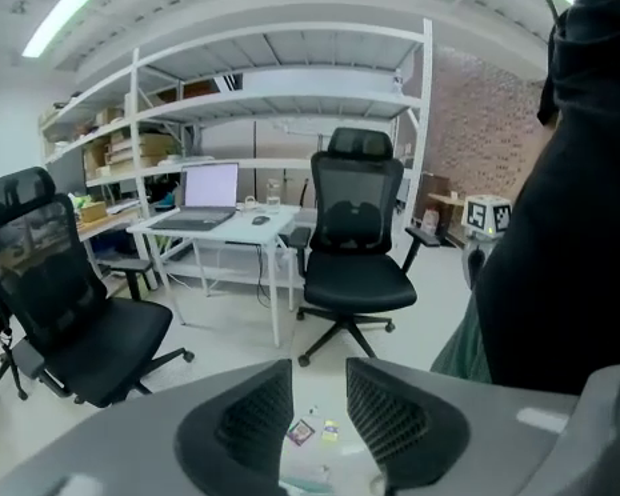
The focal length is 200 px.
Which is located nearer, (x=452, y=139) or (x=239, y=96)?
(x=239, y=96)

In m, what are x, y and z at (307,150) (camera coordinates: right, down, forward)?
(-0.037, -1.301, 2.548)

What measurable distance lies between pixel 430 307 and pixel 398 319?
0.369 meters

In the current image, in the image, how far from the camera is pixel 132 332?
60.0cm

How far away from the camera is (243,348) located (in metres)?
1.085

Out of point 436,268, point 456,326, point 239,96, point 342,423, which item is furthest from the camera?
point 436,268

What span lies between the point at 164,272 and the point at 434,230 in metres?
3.727

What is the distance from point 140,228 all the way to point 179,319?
70.6cm

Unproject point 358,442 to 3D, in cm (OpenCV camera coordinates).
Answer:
(20.6, 83.2, 62.9)

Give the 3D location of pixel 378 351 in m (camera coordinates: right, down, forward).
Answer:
(0.418, 0.630, 1.098)

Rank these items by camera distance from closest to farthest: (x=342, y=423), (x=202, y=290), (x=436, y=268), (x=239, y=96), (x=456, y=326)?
(x=342, y=423)
(x=239, y=96)
(x=456, y=326)
(x=202, y=290)
(x=436, y=268)

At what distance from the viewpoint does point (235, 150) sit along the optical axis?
8.602 ft

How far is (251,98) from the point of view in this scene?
3.440 ft

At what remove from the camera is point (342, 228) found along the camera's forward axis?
1132mm

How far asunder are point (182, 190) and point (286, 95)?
792mm

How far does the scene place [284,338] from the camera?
118.6cm

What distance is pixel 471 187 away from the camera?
263.6 cm

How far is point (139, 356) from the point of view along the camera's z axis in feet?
1.754

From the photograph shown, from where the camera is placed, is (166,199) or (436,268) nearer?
(166,199)

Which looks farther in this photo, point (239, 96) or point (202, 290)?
point (202, 290)

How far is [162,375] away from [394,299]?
127.9 centimetres

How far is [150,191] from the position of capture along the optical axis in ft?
8.270

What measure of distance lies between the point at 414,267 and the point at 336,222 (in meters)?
1.472
